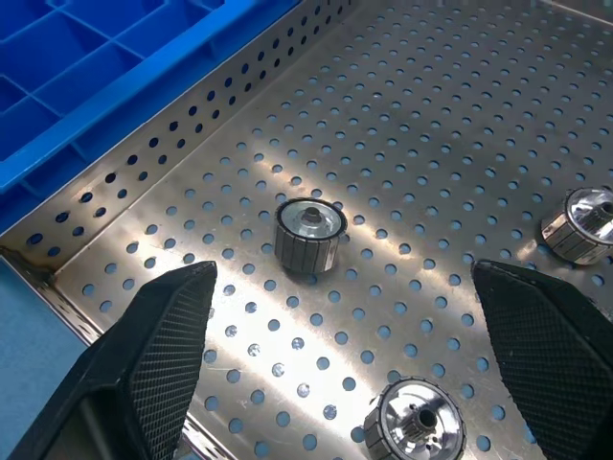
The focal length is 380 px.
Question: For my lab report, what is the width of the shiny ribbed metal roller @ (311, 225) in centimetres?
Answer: roughly 3.4 cm

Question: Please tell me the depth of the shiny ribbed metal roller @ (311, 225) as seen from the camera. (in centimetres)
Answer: Approximately 19.8 cm.

